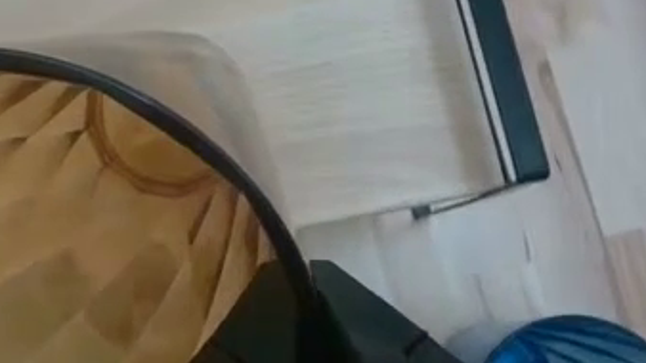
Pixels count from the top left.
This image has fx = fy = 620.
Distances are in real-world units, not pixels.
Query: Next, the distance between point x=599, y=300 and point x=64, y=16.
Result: ~33.5 centimetres
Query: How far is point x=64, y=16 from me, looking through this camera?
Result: ~24.5 centimetres
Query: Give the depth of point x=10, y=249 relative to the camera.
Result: ~13.1 centimetres
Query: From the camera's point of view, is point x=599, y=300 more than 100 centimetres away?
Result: no
